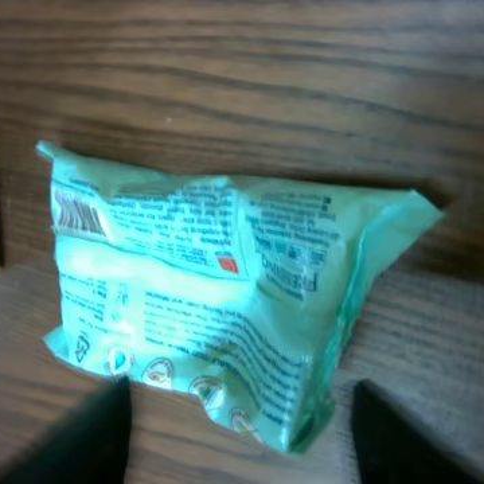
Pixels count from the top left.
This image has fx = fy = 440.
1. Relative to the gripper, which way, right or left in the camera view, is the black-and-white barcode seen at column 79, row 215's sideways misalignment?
left
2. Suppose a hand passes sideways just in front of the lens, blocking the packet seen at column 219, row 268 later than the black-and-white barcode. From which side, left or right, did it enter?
left
